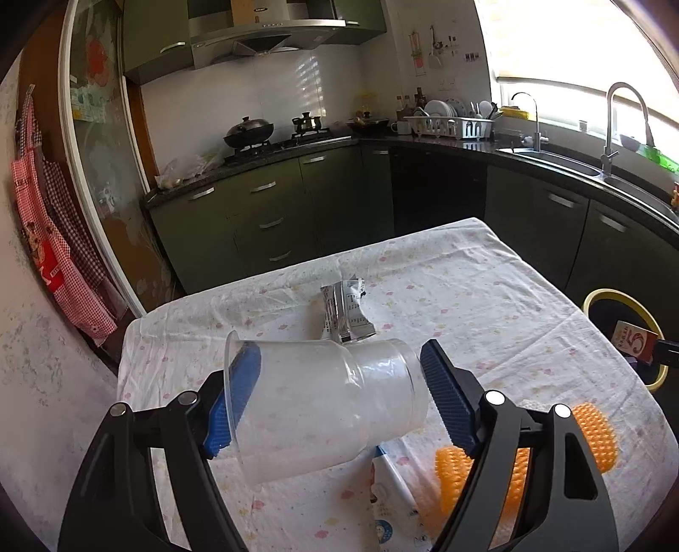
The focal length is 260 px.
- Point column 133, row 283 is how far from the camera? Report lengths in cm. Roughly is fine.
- It's 78 cm away.
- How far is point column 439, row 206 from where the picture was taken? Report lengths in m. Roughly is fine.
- Estimated at 1.07 m.
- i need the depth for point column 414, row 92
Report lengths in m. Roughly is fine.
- Approximately 1.36 m.
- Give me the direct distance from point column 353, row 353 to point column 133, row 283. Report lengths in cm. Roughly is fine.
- About 104 cm.
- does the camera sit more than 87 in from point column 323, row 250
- no
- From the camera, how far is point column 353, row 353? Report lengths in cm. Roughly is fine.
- About 11 cm.
